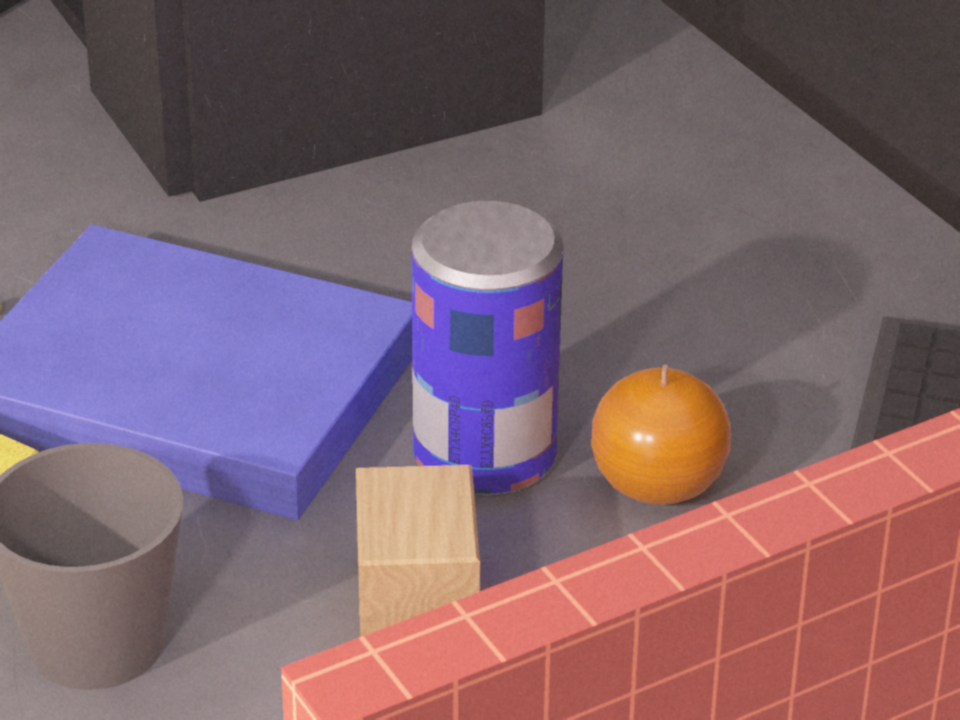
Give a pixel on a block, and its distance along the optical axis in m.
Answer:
(414, 541), 1.112 m

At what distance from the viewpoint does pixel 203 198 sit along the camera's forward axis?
55.58 inches

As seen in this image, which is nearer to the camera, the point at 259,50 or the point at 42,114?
the point at 259,50

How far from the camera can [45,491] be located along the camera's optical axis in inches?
44.38

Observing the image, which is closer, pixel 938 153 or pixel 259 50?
pixel 259 50

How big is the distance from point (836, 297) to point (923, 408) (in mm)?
117

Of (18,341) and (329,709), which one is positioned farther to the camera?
(18,341)

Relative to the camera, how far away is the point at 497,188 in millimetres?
1425

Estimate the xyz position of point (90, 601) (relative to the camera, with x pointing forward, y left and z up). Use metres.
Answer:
(1.076, 0.156, -0.097)

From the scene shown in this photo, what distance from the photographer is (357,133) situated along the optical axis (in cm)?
143.4

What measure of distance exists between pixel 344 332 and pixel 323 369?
31 mm

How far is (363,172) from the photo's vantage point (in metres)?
1.44

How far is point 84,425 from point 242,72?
0.24 meters

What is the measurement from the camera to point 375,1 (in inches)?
54.82

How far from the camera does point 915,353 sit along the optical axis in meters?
1.28

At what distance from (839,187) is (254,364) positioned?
0.36 metres

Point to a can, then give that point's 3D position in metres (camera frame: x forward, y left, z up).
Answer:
(487, 343), at (1.163, -0.003, 0.007)

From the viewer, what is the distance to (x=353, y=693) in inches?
20.40

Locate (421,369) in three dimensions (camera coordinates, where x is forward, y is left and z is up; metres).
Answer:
(1.193, 0.026, -0.004)
